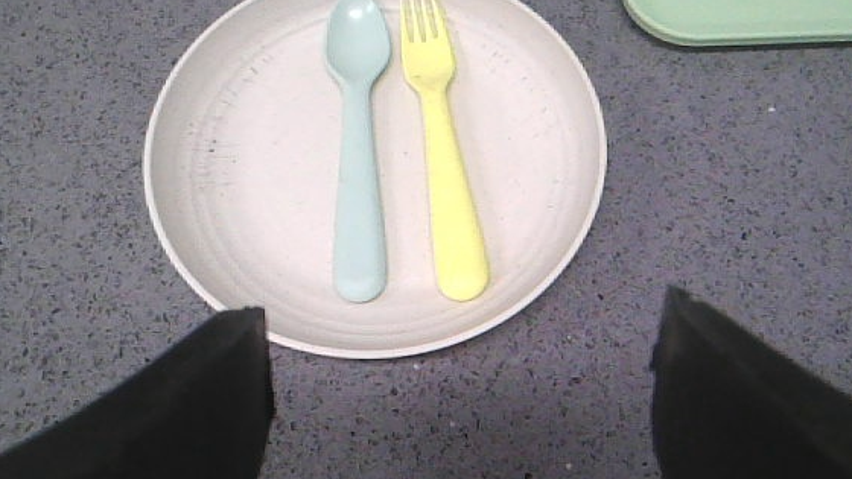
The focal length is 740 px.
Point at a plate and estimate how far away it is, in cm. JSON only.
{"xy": [244, 128], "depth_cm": 35.3}
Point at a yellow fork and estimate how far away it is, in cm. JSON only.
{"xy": [426, 49], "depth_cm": 37.2}
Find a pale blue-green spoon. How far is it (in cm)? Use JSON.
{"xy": [359, 46], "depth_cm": 36.8}
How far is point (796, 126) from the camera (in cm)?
36.4
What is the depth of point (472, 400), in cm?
29.8
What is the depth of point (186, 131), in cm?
33.9
